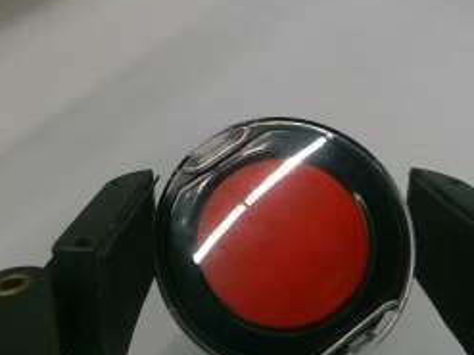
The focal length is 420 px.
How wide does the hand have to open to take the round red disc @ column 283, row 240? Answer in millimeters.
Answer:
About 33 millimeters.
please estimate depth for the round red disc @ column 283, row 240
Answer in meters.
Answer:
About 0.079 meters from the camera.
